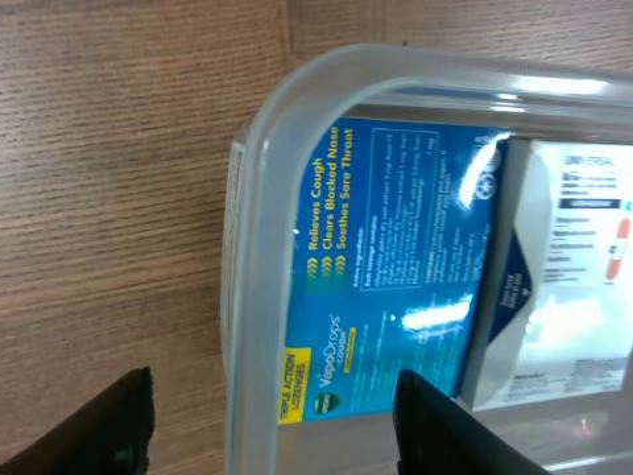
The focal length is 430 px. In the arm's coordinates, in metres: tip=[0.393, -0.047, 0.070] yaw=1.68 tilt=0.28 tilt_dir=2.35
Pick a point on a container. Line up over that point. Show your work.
Container: at (623, 429)
Going straight down, the gripper lands at: (229, 268)
Error right in the picture ≈ 0.244 m
Error up in the picture ≈ -0.127 m
Picture right, in the arm's axes = (cos(yaw), sin(yaw)) = (cos(1.68), sin(1.68)) = (-0.109, 0.994)
Picture up, in the arm's axes = (-sin(yaw), cos(yaw)) = (-0.994, -0.109)
Move = error right × picture right + error up × picture up = 0.244 × (-0.109, 0.994) + (-0.127) × (-0.994, -0.109) = (0.100, 0.256) m
New position = tip + move = (0.393, -0.047) + (0.100, 0.256) = (0.493, 0.209) m
Distance to move = √(0.100² + 0.256²) = 0.275 m
Already lined up (within 0.02 m)? 0.275 ≥ 0.02, so no
